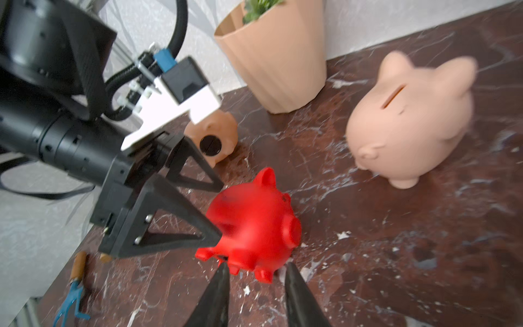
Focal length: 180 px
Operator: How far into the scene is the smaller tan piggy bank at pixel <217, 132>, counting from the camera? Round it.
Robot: Its depth is about 0.37 meters.
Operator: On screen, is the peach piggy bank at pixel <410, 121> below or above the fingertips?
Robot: The peach piggy bank at pixel <410, 121> appears above the fingertips in the photo.
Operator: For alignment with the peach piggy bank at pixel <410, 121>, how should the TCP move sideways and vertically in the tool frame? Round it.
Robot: Move 0.14 meters right and 0.05 meters up.
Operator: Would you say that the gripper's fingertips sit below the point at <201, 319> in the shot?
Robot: No.
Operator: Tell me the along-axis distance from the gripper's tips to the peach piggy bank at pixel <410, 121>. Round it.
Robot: Approximately 0.11 meters.
